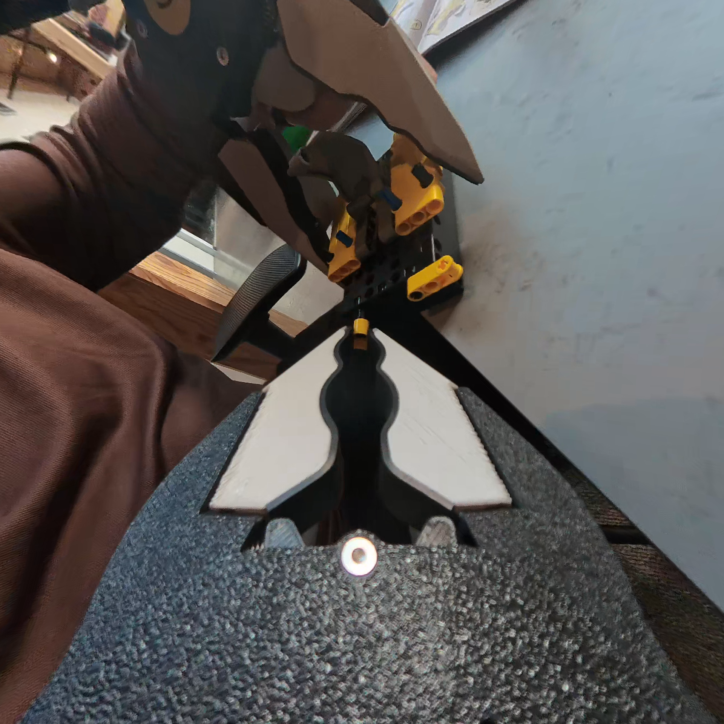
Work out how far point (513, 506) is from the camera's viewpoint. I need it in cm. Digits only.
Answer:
6.4
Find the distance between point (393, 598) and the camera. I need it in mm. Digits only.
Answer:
47
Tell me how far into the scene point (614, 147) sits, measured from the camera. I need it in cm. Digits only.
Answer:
11.0
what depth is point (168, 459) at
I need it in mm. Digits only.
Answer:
224
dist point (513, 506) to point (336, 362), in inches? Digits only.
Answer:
2.7
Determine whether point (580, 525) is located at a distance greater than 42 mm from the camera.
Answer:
yes
